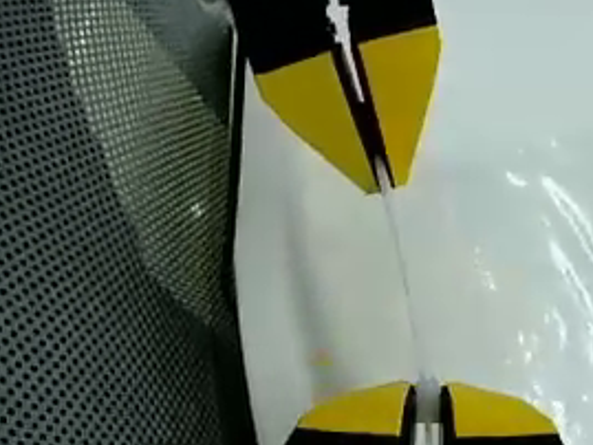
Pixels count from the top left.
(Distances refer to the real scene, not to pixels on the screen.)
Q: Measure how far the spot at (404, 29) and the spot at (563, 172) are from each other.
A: About 14.5 centimeters.
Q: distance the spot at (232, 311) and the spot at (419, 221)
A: About 8.8 centimeters.
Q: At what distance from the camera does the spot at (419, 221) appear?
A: About 19.4 centimeters.
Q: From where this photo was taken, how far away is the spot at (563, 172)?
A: About 20.2 centimeters.
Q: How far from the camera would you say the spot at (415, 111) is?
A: About 11.7 centimeters.
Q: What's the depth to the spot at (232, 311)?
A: About 18.9 centimeters.
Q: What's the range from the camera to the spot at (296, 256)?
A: About 18.8 centimeters.
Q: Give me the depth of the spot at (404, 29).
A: About 10.5 centimeters.
